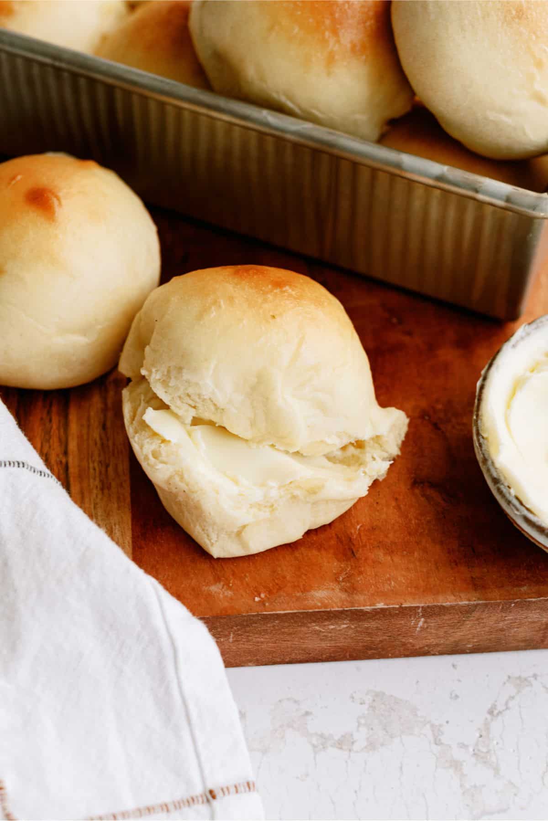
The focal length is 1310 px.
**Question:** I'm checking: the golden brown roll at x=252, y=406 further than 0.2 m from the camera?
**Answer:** yes

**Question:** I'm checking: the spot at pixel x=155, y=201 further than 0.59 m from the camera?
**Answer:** no

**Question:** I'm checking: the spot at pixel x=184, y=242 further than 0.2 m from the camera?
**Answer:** yes

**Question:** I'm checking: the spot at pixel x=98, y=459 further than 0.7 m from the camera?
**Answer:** no

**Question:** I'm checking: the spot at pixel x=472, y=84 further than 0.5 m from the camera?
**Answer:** no

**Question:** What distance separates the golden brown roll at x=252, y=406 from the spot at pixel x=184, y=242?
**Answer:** They're about 0.112 m apart.

